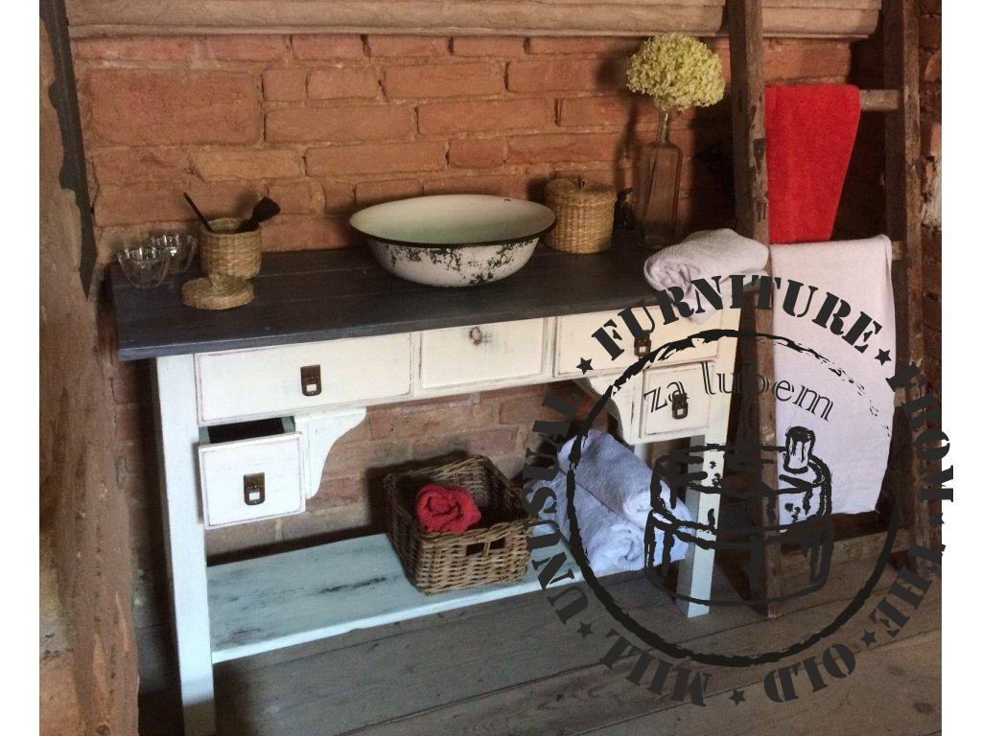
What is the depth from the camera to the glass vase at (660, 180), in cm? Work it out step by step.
Edge pixels: (666, 110), (657, 249)
Physical span parallel to the image plane ≈ 31.0 cm
Span in the image = √((666 - 657)² + (249 - 110)²) = 139 px
Focal length ≈ 990 px
Distance = focal length · physical span / span in the image = 990 · 31.0 / 139 = 220.8 cm
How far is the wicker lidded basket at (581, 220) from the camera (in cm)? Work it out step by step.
Edge pixels: (581, 177), (581, 254)
Physical span parallel to the image plane ≈ 16.5 cm
Span in the image = 254 - 177 = 77 px
Distance = focal length · physical span / span in the image = 990 · 16.5 / 77 = 212.1 cm
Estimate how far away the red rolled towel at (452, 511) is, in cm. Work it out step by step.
Edge pixels: (415, 513), (481, 513)
Physical span parallel to the image plane ≈ 14.2 cm
Span in the image = 481 - 415 = 66 px
Distance = focal length · physical span / span in the image = 990 · 14.2 / 66 = 213.0 cm
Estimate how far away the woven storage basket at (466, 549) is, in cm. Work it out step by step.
Edge pixels: (385, 521), (531, 521)
Physical span parallel to the image plane ≈ 31.4 cm
Span in the image = 531 - 385 = 146 px
Distance = focal length · physical span / span in the image = 990 · 31.4 / 146 = 212.9 cm
